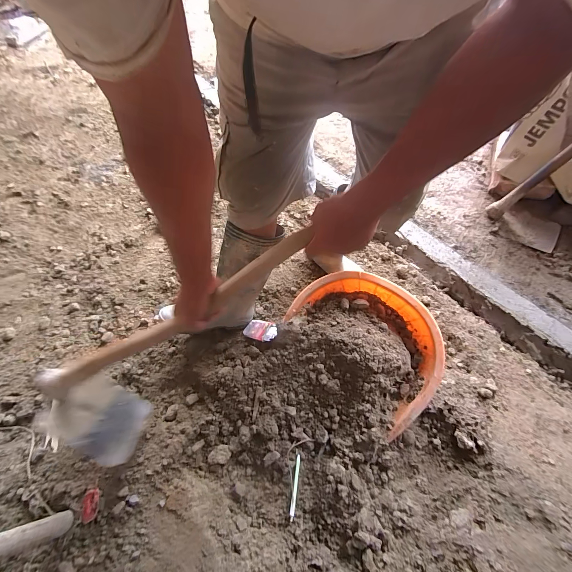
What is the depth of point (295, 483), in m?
0.711
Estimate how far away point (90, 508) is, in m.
0.668
